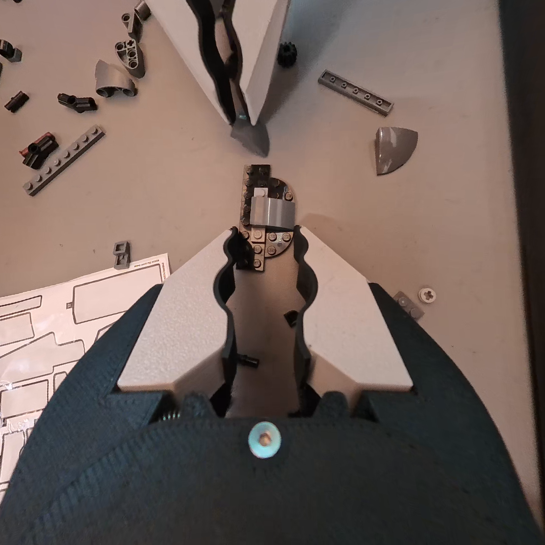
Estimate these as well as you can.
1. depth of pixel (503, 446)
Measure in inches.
around 2.2 inches
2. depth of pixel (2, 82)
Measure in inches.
around 7.1 inches
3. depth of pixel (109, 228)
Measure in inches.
around 6.4 inches
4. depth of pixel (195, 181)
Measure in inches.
around 6.3 inches
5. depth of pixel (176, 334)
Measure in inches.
around 3.0 inches
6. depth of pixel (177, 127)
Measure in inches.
around 6.5 inches
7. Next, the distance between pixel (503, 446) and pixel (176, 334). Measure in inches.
around 3.1 inches
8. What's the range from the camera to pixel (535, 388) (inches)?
around 5.4 inches
